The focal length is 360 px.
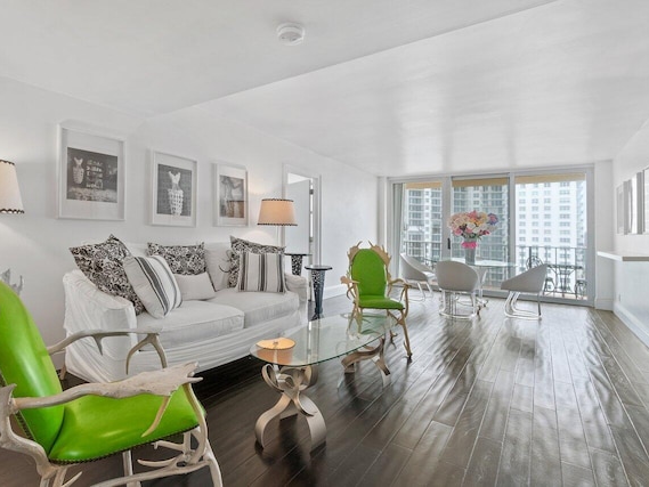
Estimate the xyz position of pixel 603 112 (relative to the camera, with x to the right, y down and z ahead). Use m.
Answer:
(2.80, -1.32, 3.77)

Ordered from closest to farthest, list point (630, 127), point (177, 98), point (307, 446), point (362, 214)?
point (307, 446) → point (177, 98) → point (630, 127) → point (362, 214)

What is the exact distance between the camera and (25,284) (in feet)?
8.61

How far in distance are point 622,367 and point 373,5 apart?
11.3 feet

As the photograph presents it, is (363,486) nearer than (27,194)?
Yes

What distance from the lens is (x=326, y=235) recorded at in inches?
240

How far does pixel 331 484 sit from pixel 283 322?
1.84 m

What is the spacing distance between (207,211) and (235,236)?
504 mm

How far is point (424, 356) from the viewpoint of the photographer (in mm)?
3336

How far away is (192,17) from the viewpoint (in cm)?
182

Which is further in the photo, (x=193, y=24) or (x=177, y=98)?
(x=177, y=98)

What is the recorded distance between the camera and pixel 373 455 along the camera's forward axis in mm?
1806

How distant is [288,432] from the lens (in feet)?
6.55

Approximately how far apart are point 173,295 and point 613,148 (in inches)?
238

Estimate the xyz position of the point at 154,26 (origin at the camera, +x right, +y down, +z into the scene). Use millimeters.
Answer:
(-906, -1153, 1894)

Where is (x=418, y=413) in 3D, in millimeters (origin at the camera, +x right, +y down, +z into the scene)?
(571, 1044, 2258)

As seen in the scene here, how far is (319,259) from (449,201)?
10.3 ft

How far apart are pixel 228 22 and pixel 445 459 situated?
8.09ft

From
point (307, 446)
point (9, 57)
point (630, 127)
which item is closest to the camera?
point (307, 446)

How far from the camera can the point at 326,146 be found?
5.35 meters

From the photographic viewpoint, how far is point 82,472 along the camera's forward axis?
1.63 meters

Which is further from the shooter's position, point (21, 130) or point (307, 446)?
point (21, 130)

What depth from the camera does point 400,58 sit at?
104 inches
